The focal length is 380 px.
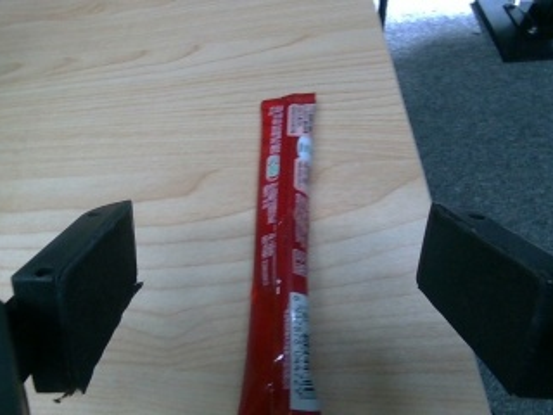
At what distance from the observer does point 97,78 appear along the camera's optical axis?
8.44 inches

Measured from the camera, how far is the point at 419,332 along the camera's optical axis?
0.131 metres

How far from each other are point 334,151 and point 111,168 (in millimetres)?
107

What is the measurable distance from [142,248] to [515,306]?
127 millimetres

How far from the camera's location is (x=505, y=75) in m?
1.107

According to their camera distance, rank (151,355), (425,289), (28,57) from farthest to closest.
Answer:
(28,57) > (151,355) > (425,289)

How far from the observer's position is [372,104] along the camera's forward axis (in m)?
0.189

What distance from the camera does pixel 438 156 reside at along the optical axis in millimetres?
969

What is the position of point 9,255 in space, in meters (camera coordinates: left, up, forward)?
(0.117, -0.021, 0.153)

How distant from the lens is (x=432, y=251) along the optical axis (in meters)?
0.098

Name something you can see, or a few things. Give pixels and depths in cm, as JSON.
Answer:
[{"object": "red stick packet", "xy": [286, 260], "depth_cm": 13.8}]

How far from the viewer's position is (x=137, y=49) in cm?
22.7

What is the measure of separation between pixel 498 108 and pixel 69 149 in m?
1.121

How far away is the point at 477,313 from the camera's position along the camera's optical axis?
0.274 ft

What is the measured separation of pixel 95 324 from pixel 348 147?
0.134 metres

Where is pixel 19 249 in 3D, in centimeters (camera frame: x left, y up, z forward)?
(11.3, -1.9, 15.4)

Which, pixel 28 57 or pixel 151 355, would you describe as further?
pixel 28 57

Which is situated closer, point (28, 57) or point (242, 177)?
point (242, 177)
